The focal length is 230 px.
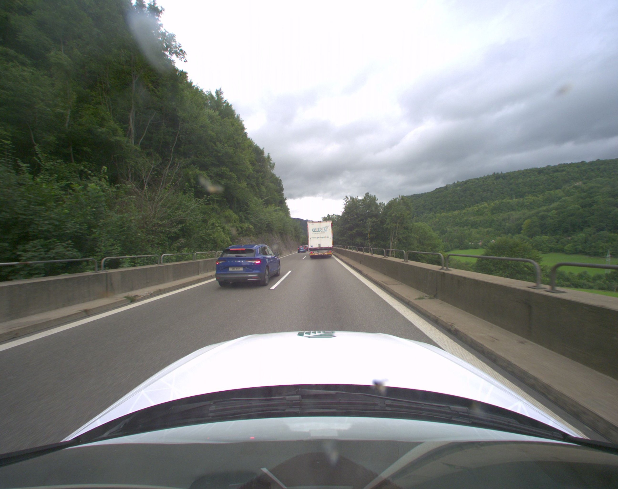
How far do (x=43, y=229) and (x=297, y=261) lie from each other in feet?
49.9

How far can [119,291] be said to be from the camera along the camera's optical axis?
6973 millimetres

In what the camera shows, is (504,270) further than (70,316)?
Yes

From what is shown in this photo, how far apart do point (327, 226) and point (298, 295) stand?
54.8 ft

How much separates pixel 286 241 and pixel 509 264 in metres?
61.7

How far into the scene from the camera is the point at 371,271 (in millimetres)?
11147

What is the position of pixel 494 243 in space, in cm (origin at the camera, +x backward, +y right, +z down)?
(-6509, 5105, 1)

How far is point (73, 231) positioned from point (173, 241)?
9.00 m

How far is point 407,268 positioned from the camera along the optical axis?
24.9ft

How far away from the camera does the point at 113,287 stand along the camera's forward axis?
6735 mm

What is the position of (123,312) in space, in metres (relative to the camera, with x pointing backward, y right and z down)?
(-5.60, -4.60, 1.65)

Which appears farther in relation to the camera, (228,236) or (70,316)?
(228,236)

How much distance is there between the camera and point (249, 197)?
1191 inches

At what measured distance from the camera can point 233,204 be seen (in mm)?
29539

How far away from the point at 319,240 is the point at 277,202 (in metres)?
42.5

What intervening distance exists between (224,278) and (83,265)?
6.77 metres

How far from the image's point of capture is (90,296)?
19.8 feet

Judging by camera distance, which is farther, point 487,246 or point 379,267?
point 487,246

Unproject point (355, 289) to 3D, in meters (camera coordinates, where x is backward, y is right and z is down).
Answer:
(-7.69, 1.40, 1.51)

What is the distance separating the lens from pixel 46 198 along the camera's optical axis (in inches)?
347

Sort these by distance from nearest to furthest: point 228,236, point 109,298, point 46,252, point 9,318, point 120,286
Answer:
point 9,318 < point 109,298 < point 120,286 < point 46,252 < point 228,236

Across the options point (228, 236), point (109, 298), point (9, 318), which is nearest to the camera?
point (9, 318)

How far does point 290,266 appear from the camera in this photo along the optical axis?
17.1 m
